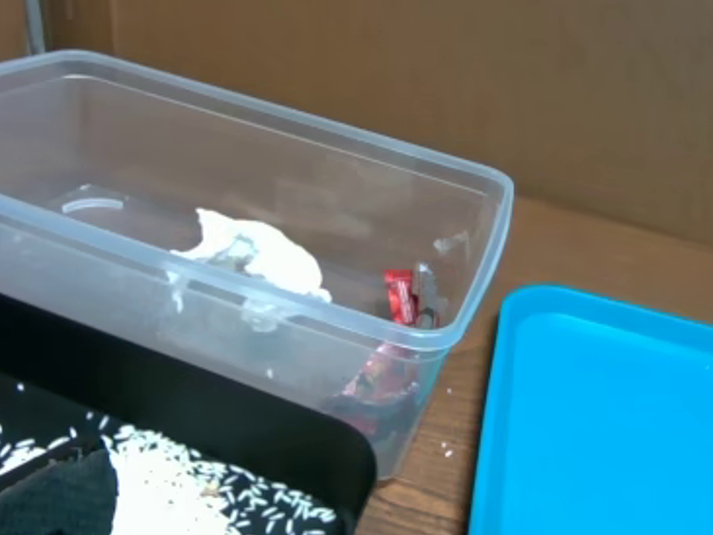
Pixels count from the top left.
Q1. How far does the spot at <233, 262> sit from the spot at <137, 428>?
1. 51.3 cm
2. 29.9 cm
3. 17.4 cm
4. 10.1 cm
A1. 4

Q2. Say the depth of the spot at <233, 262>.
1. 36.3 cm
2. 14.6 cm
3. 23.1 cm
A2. 1

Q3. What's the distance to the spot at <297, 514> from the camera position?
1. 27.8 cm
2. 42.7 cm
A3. 1

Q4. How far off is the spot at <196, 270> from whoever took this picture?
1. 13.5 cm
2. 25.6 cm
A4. 2

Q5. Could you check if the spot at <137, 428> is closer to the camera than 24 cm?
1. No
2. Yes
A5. 1

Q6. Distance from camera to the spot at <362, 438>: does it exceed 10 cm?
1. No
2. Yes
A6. 2

